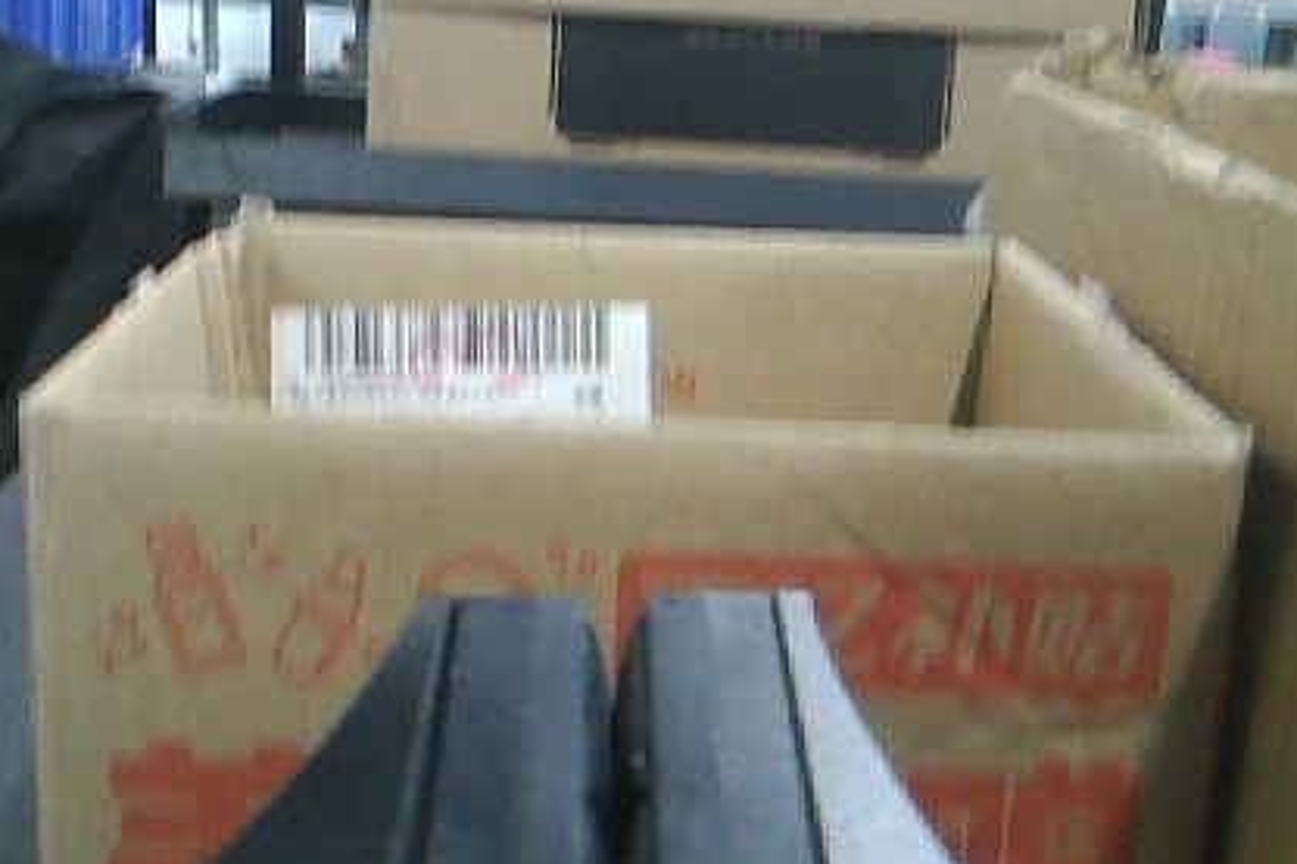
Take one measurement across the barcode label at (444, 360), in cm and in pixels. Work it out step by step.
Real span ≈ 9.6 cm
Edges: (275, 360), (650, 360)
Span in the image = 650 − 275 = 375 px
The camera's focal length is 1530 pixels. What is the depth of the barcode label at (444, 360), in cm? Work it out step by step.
Depth = focal length × real span / span in the image = 1530 × 9.6 / 375 = 39.2 cm
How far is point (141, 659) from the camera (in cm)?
26.0
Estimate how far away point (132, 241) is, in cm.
98.6
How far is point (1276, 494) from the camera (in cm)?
26.5
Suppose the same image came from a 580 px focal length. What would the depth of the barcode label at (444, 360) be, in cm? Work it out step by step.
Depth = focal length × real span / span in the image = 580 × 9.6 / 375 = 14.8 cm
